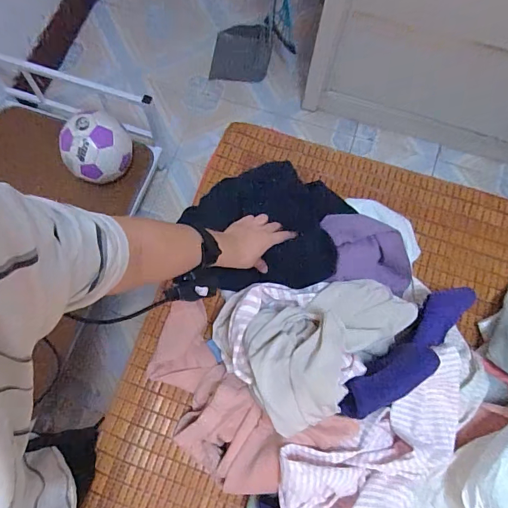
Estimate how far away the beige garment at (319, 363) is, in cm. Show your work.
Opposite edges: (387, 287), (272, 424)
Actual size ~ 24.9 cm
Apparent size = sqrt((387 - 272)**2 + (424 - 287)**2) = 179 px
Focal length ~ 400 px
Depth = focal length * actual size / apparent size = 400 * 24.9 / 179 = 55.6 cm
